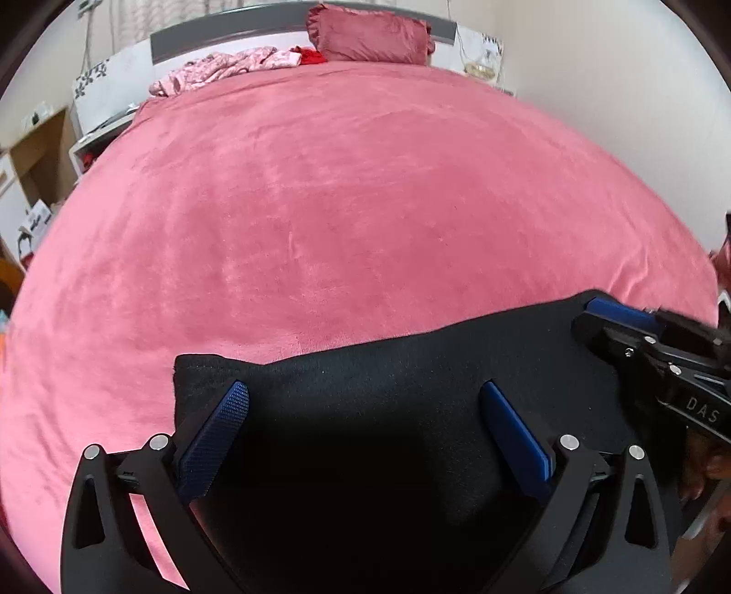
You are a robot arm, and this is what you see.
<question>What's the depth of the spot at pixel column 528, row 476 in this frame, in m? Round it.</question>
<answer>Approximately 0.07 metres.</answer>
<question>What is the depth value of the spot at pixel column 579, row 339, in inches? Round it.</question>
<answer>About 6 inches.</answer>
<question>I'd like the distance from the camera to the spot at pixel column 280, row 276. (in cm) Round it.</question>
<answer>Maybe 16 centimetres.</answer>
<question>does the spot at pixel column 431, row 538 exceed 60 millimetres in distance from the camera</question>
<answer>yes</answer>
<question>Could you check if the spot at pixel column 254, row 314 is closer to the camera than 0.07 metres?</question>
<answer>no</answer>
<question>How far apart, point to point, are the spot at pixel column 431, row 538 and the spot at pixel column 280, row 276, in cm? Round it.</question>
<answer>Estimated: 15 centimetres.</answer>
